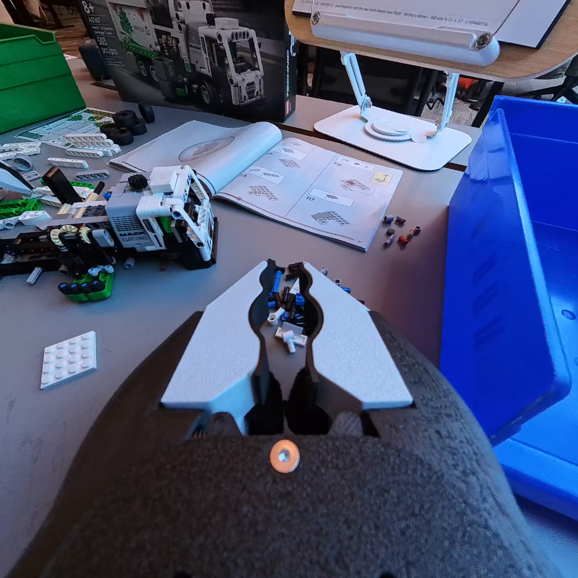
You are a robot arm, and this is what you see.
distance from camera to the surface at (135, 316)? 19.9 centimeters.
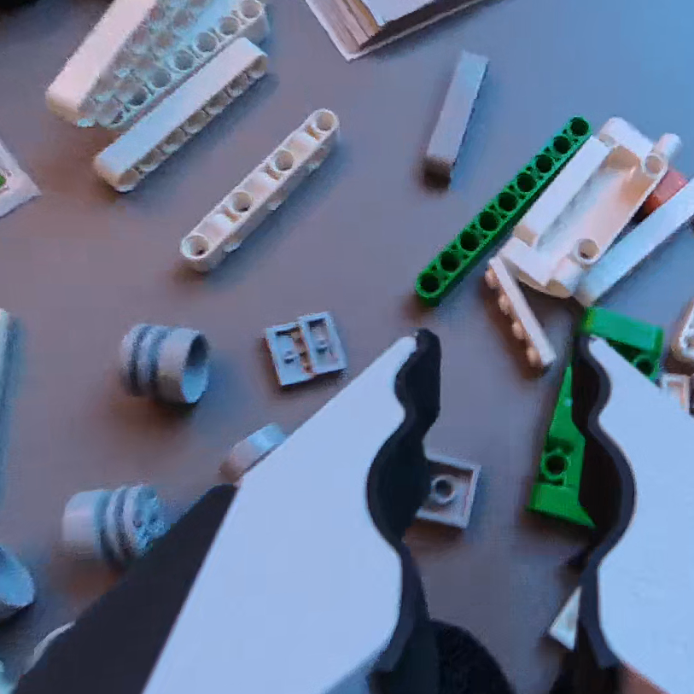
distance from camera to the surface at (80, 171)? 21.1 centimeters.
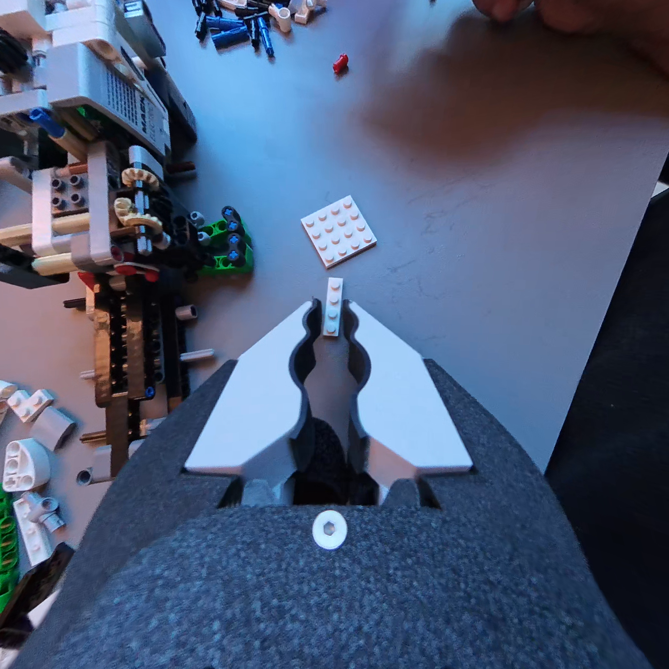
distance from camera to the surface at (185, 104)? 16.6 centimeters.
